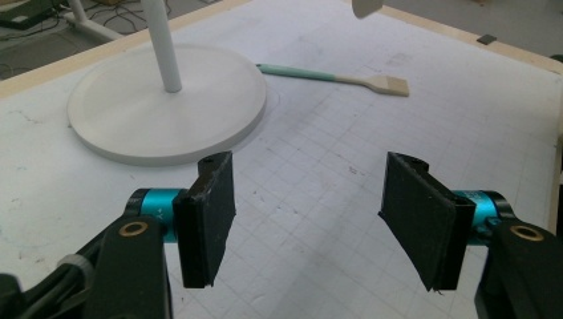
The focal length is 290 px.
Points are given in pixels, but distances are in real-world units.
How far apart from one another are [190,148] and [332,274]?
16.2 centimetres

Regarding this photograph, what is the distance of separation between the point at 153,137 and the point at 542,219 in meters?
0.36

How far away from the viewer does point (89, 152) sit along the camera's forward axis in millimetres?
266

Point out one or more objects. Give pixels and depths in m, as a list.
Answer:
- flat spatula (332, 75): 0.371 m

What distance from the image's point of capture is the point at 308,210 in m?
0.24

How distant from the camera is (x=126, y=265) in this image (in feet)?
0.19

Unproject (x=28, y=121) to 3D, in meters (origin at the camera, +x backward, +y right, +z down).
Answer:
(-0.287, -0.254, -0.038)

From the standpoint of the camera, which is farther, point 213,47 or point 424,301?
point 213,47

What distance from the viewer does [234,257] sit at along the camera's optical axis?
21.0 cm

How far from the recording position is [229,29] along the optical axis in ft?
1.47

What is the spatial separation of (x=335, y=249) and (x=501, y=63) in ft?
1.40

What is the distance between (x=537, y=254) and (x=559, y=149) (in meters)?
0.36

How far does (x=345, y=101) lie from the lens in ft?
1.13

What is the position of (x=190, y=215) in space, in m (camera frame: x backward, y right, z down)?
(-0.074, -0.024, 0.015)

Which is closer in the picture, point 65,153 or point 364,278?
point 364,278

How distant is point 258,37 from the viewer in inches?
17.15

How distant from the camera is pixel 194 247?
0.251ft
